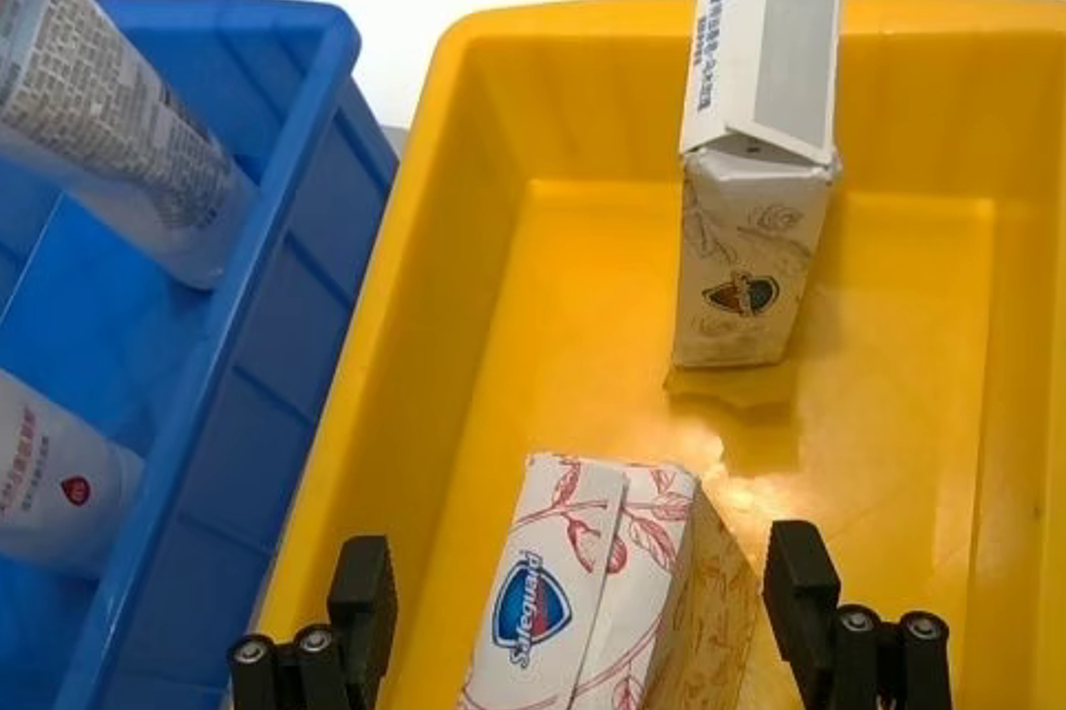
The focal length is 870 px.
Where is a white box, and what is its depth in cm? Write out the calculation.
Pixel: (755, 128)
Endpoints: (680, 150), (836, 158)
Span in the image = √((836 - 680)² + (158 - 150)²) = 156 px
Actual span ≈ 3.2 cm
Depth = focal length · actual span / span in the image = 870 · 3.2 / 156 = 17.8 cm
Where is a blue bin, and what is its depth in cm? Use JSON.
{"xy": [206, 367], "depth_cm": 24.1}
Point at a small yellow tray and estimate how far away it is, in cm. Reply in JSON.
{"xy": [923, 426], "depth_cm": 26.2}
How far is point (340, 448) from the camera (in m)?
0.23
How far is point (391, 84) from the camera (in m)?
0.36
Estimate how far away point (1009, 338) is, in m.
0.24
